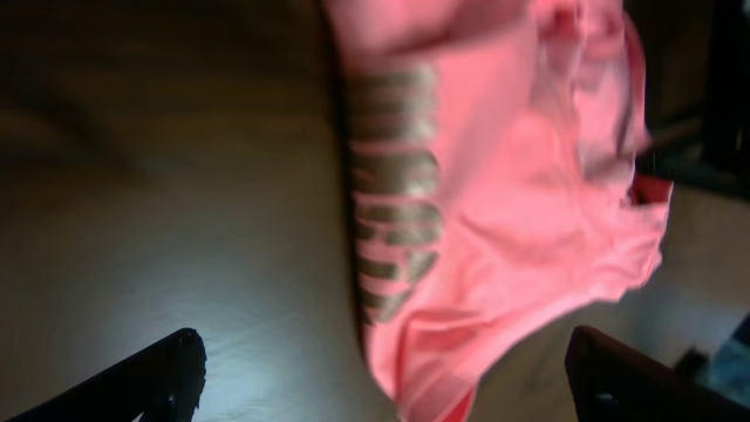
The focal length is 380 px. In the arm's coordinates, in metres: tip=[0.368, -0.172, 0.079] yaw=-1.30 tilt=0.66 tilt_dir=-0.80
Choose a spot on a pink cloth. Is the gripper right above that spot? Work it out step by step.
Pink cloth: pixel (511, 222)
Going straight down, the gripper lands at: (260, 260)
Offset right in the image ~ 0.117 m
Offset up in the image ~ 0.014 m
Image right, in the arm's axes = (cos(yaw), sin(yaw)) = (cos(-1.30), sin(-1.30)) = (0.267, -0.964)
Image up, in the arm's axes = (-sin(yaw), cos(yaw)) = (0.964, 0.267)
Move = offset right * image right + offset up * image up = 0.117 * (0.267, -0.964) + 0.014 * (0.964, 0.267) = (0.045, -0.109) m
Goal = tip + move = (0.368, -0.172) + (0.045, -0.109) = (0.413, -0.281) m
Length of the move = sqrt(0.045**2 + (-0.109)**2) = 0.118 m
Lined up (within 0.02 m)? 0.118 >= 0.02, so no
